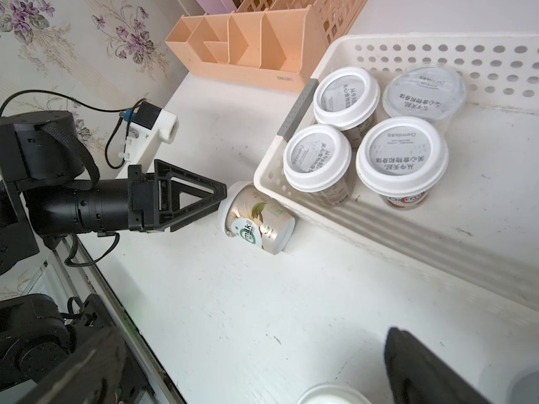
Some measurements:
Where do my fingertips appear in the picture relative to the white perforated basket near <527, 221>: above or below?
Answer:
Below.
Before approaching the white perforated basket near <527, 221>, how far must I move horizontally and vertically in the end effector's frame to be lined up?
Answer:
24.2 cm right, then 4.6 cm down.
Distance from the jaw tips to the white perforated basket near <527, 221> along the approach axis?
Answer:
14.3 cm.
